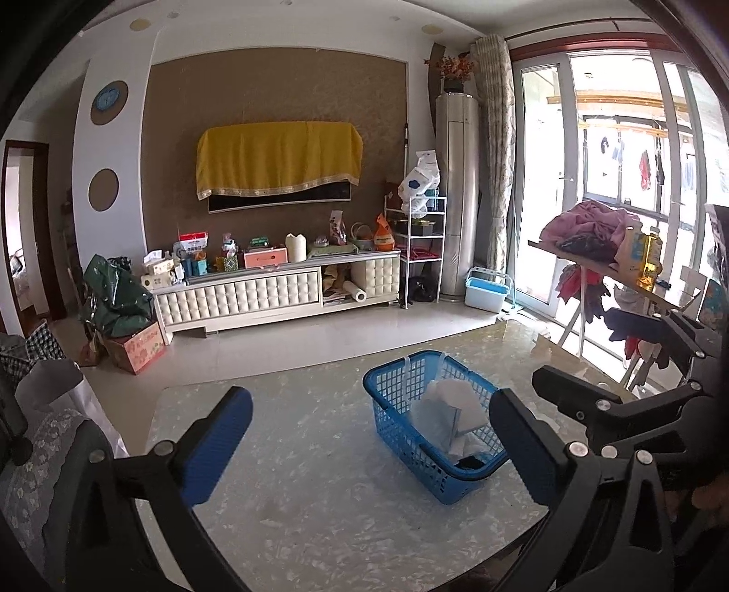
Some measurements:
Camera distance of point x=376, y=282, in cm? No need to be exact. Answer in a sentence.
Point x=376, y=282 appears at a camera distance of 196 centimetres.
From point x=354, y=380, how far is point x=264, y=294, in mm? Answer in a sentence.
Point x=264, y=294 lies at a distance from point x=354, y=380 of about 1202 millimetres.
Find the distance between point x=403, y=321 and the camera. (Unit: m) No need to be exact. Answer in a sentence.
Measured from the camera, point x=403, y=321 is 1.85 metres away.
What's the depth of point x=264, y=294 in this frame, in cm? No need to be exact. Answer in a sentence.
From the lens, point x=264, y=294 is about 166 centimetres away.
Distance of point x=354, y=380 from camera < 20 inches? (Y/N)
N.
